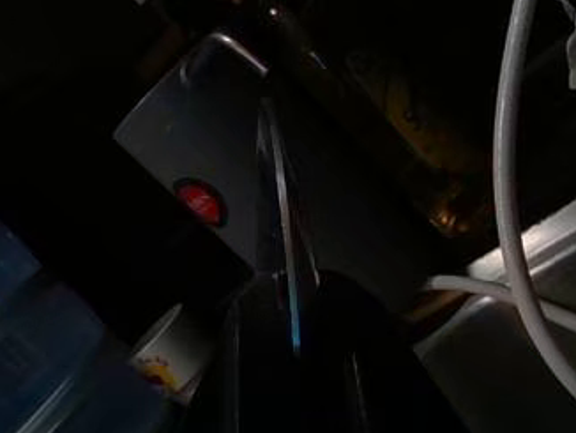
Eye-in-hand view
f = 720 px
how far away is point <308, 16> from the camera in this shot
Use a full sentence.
In camera coordinates, point <308, 16> has a depth of 51.0 cm.
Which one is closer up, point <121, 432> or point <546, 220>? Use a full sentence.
Between point <121, 432> and point <546, 220>, the one that comes first in depth is point <546, 220>.
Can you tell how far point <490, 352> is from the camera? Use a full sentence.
In this image, the depth of point <490, 352> is roughly 50.3 cm.
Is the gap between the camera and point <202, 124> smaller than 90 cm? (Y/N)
Y
